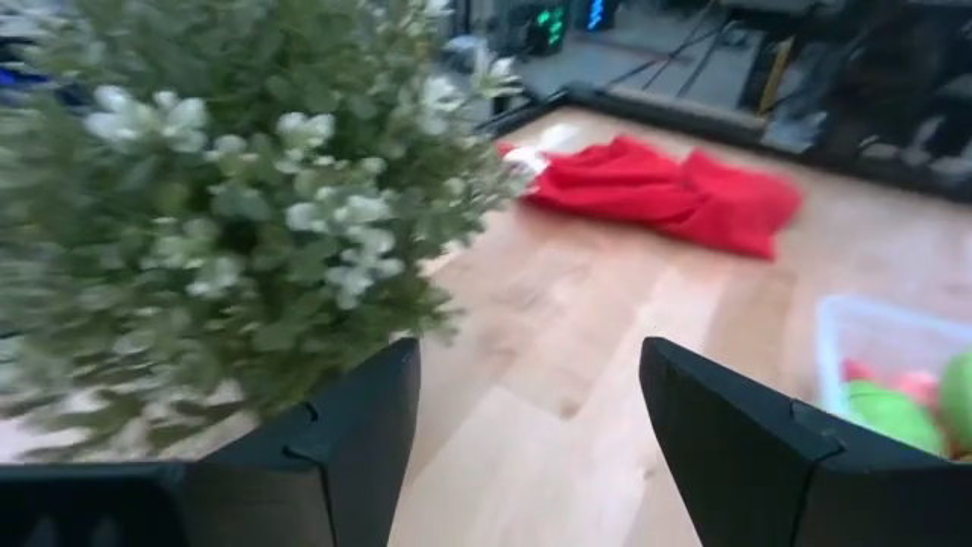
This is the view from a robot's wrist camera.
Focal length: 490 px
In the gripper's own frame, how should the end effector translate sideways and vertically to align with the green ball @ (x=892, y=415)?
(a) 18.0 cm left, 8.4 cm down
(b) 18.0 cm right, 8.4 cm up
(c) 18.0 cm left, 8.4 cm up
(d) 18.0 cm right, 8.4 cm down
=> (d) 18.0 cm right, 8.4 cm down
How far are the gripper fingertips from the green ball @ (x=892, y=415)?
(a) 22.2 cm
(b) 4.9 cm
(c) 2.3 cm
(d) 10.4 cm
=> (a) 22.2 cm
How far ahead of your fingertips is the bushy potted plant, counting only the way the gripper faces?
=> 1.3 cm
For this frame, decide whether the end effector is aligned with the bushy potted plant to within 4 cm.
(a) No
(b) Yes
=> (a) No
